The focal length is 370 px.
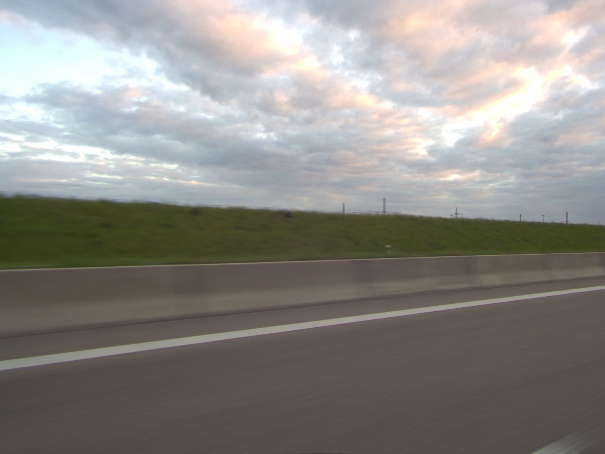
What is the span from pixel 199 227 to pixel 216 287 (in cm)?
2438

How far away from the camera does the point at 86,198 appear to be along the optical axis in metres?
28.9

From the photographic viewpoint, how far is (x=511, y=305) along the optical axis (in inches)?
282

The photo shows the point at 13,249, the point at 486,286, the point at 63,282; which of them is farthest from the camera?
the point at 13,249

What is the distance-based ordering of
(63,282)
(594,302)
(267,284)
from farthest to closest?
(594,302), (267,284), (63,282)

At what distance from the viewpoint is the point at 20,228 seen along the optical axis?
2396 cm

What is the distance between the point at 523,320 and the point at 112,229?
2658cm

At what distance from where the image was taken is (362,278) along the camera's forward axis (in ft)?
25.5

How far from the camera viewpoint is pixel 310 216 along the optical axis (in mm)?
36376

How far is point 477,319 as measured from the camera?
6.07m

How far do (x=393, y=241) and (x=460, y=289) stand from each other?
92.7 ft

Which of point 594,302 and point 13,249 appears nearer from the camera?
point 594,302

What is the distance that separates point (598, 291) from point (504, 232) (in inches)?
1717

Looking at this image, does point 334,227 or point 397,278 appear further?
point 334,227

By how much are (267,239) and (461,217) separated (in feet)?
98.0

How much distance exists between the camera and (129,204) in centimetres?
2956

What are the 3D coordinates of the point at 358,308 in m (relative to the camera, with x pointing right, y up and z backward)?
(1.03, -1.43, -6.77)

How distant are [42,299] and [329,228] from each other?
30.7m

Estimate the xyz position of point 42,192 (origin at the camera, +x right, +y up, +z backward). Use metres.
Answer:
(-18.73, 2.40, -27.90)

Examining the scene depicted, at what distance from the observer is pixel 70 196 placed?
28633 millimetres

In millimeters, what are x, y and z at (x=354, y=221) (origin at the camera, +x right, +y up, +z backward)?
(5500, 574, -38514)

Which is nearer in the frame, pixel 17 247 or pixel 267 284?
pixel 267 284

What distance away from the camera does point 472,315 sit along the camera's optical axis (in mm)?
6340
